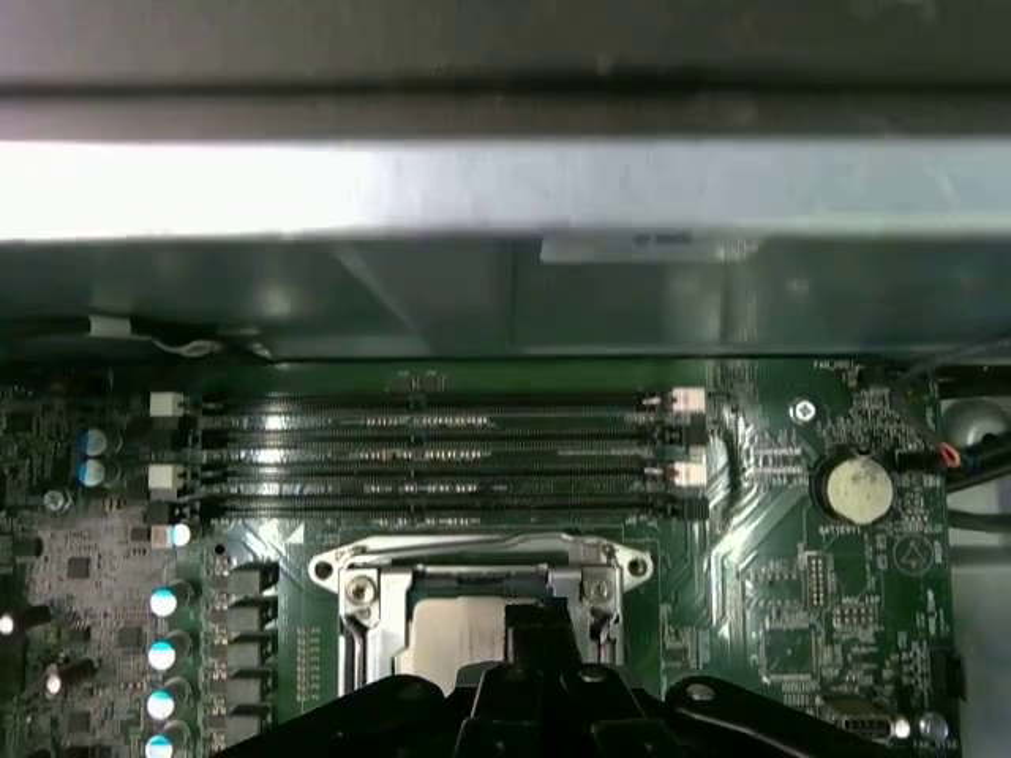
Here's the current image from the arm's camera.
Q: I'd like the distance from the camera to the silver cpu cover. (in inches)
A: around 7.2 inches
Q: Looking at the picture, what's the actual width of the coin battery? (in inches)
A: around 0.9 inches
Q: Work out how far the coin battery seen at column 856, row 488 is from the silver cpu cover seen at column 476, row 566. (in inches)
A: around 4.5 inches
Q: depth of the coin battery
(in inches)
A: around 7.3 inches
